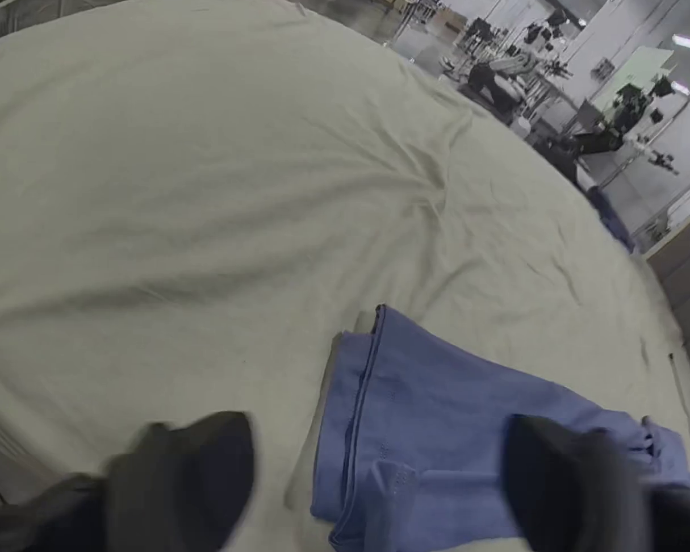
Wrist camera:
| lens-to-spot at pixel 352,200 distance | 30.8cm |
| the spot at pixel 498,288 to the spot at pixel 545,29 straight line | 418.3cm |
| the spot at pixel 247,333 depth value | 19.2cm |
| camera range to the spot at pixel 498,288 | 33.4cm |
